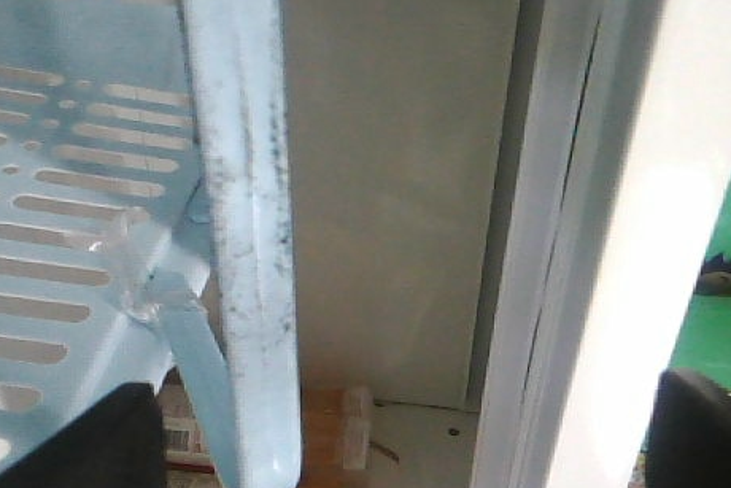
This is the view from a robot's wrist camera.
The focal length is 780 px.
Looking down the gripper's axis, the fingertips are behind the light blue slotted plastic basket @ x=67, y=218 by 6.7in.
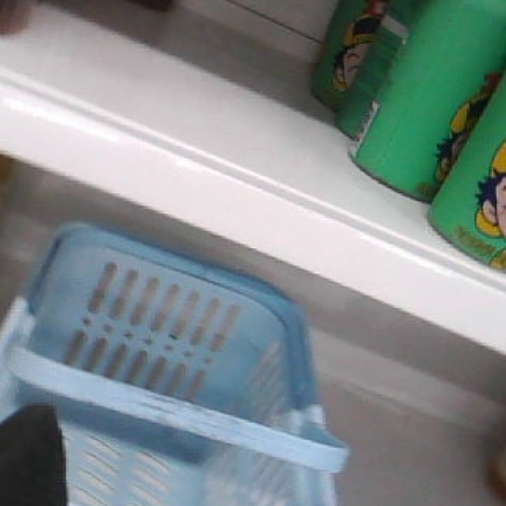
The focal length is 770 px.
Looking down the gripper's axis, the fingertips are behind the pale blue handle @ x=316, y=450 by 8.5in.
